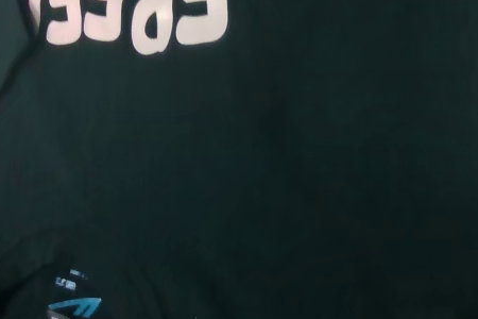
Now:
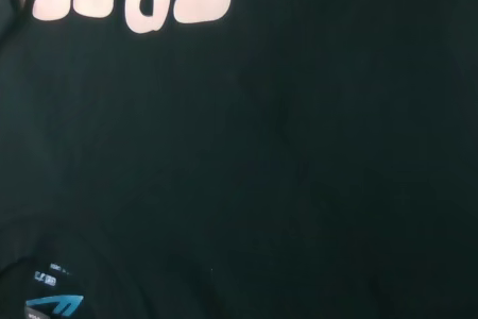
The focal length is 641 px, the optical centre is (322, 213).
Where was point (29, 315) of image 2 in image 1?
[52, 318]
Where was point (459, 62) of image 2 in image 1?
[432, 74]
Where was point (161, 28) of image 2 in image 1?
[165, 49]
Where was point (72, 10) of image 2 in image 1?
[83, 34]
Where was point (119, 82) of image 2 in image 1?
[128, 100]
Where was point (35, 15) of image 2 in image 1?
[49, 40]
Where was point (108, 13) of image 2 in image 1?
[116, 37]
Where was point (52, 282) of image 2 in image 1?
[72, 286]
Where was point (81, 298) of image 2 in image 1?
[99, 300]
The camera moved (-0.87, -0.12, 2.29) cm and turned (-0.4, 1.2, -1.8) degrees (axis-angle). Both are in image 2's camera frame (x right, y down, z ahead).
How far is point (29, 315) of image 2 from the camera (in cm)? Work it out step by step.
Same point in image 1: (52, 318)
Lens distortion: small
Without the rotation = (52, 318) rotated by (0.4, -1.2, 1.8) degrees = (33, 306)
Shift in y = 306 - 315 = -9 px, too small to triangulate
Estimated depth ~ 32.8 cm
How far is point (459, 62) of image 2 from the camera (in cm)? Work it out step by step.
Same point in image 1: (432, 74)
Lens distortion: small
Without the rotation = (432, 74) rotated by (0.4, -1.2, 1.8) degrees = (423, 73)
Shift in x = 423 - 459 = -36 px
Pixels from centre = 423 - 322 = 101 px
Depth = (focal length * move right - pixels from centre * move ahead) / shift = (641 * (-0.87) - 101 * 2.29) / (-36) = (-557.67 - 231.29) / (-36) = -788.96 / (-36) = 21.9 cm
